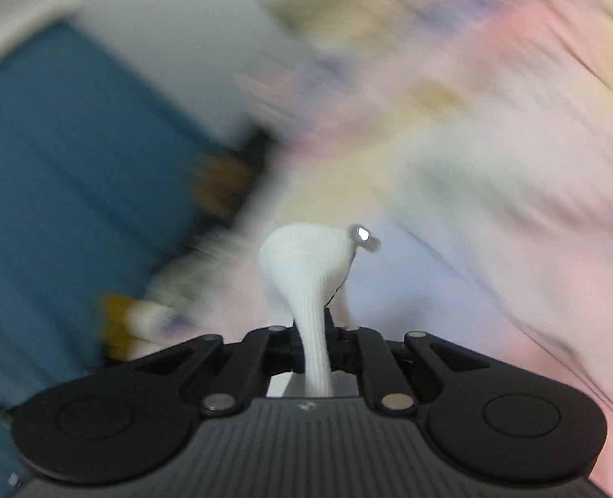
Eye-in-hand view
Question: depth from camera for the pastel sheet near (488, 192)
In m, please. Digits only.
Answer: 0.25

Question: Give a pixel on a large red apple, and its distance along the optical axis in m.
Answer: Large red apple not visible

